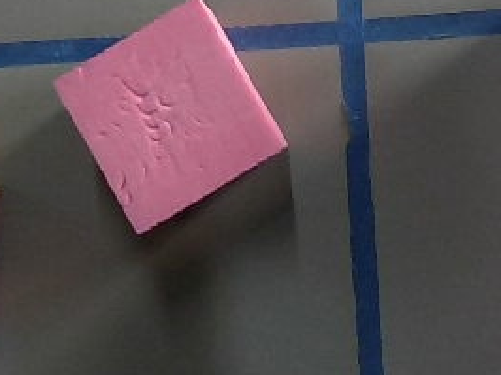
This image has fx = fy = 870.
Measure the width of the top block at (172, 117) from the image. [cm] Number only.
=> 6.0
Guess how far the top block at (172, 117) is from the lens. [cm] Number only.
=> 30.1
